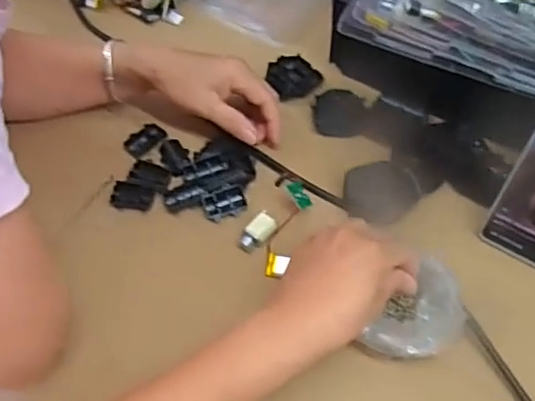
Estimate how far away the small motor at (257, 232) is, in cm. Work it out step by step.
Opposite edges: (272, 216), (241, 249)
True span ≈ 3.9 cm
Span in pixels = √((272 − 241)² + (249 − 216)²) = 45 px
Focal length ≈ 580 px
Depth = focal length × true span / span in pixels = 580 × 3.9 / 45 = 50.3 cm
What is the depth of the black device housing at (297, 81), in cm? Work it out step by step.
Opposite edges: (264, 78), (323, 78)
True span ≈ 6.3 cm
Span in pixels = 323 − 264 = 59 px
Depth = focal length × true span / span in pixels = 580 × 6.3 / 59 = 61.9 cm
